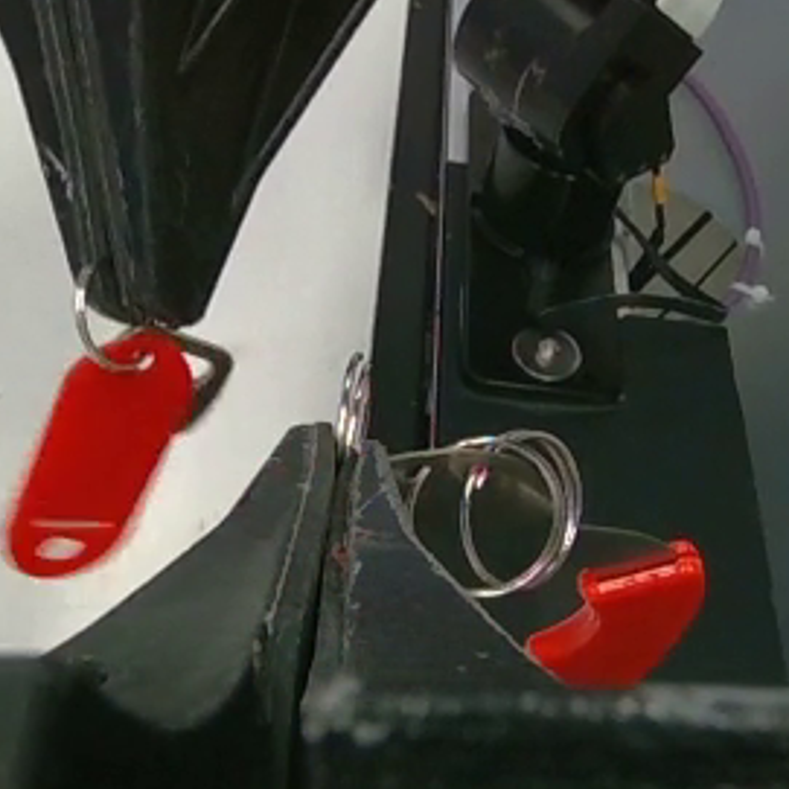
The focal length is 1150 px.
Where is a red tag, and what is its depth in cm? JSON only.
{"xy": [109, 432], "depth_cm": 18.8}
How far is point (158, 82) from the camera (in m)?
0.165
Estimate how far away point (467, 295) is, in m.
0.516
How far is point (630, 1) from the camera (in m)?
0.415
